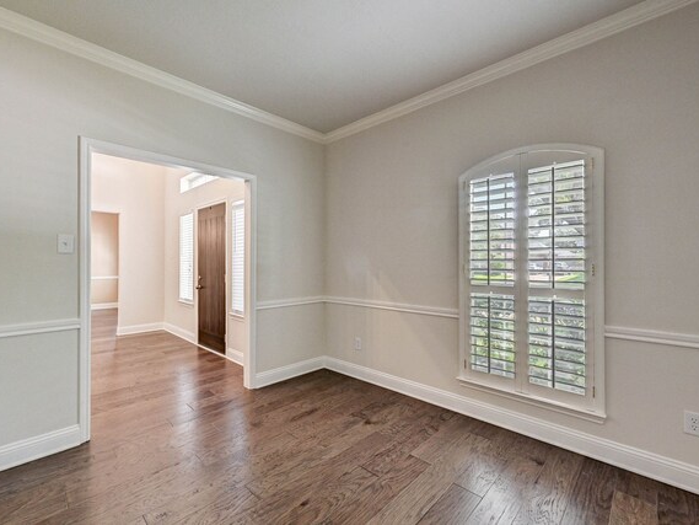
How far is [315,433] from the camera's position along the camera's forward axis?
2581 millimetres

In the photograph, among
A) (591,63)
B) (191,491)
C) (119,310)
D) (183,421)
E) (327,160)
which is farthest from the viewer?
(119,310)

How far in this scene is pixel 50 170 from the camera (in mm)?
2247

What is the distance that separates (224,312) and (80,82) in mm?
3040

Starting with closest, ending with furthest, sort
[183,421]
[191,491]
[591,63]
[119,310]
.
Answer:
[191,491]
[591,63]
[183,421]
[119,310]

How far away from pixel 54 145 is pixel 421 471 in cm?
332

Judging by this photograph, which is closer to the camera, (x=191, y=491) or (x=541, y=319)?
(x=191, y=491)

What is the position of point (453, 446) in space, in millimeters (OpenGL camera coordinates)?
(751, -1334, -2418)

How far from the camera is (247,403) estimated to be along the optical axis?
10.1ft

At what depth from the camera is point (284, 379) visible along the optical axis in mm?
3706

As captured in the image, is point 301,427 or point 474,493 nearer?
point 474,493

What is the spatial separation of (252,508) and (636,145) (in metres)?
3.16

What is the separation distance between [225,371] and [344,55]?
140 inches

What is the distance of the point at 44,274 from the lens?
2.24m

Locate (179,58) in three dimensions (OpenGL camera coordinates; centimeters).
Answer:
(-131, 158, -253)

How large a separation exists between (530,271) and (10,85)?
378 cm

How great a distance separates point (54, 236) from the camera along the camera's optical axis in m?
2.27

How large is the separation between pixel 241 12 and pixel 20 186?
1.84 metres

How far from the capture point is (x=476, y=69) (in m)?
2.74

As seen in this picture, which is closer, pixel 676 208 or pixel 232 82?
pixel 676 208

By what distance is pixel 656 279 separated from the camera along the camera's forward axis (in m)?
2.09

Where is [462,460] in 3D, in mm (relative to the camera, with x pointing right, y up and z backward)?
(759, -1336, -2258)

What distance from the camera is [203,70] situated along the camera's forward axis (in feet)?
8.86
